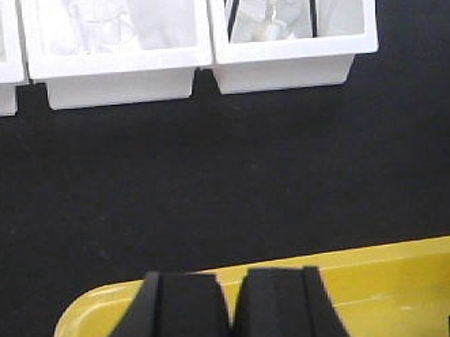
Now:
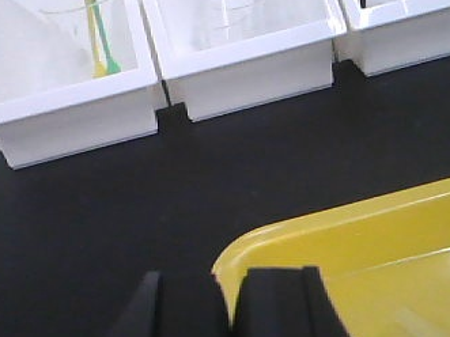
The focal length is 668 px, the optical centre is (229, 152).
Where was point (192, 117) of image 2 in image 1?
[53, 106]
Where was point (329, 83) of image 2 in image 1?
[188, 95]
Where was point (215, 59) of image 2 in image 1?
[85, 67]
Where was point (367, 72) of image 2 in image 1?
[223, 91]
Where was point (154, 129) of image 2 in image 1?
[13, 111]
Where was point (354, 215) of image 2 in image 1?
hidden
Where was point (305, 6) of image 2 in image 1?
[178, 17]
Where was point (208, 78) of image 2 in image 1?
[75, 78]
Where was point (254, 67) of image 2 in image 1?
[121, 75]
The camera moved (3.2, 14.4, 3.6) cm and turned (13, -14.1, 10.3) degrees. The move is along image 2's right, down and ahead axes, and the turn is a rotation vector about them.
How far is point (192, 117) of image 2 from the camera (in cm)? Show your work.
Same point in image 1: (53, 106)
Lens distortion: small
Without the rotation = (53, 106) rotated by (-13, 14.1, -10.3) degrees = (228, 275)
Disparity in y = 275 − 117 = 158 px
Pixels from centre = 275 − 152 = 123 px
Depth = (focal length × move down − pixels from centre × move ahead) / disparity = (668 × 14.4 − 123 × 3.6) / 158 = (9619.2 − 442.8) / 158 = 9176.4 / 158 = 58.1 cm
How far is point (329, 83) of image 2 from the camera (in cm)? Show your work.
Same point in image 1: (188, 95)
Lens distortion: small
Without the rotation = (188, 95) rotated by (-13, 14.1, -10.3) degrees = (358, 241)
Disparity in y = 241 − 83 = 158 px
Pixels from centre = 241 − 152 = 89 px
Depth = (focal length × move down − pixels from centre × move ahead) / disparity = (668 × 14.4 − 89 × 3.6) / 158 = (9619.2 − 320.4) / 158 = 9298.8 / 158 = 58.9 cm
